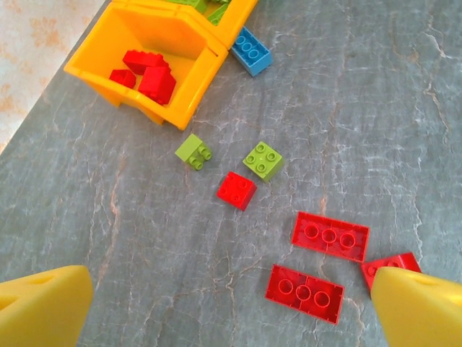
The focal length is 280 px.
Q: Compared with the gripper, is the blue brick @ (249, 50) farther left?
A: No.
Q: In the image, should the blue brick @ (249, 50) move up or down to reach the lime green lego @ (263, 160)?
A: Down.
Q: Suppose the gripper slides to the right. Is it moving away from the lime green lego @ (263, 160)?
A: No.
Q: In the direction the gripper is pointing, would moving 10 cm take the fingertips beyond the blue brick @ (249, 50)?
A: No.
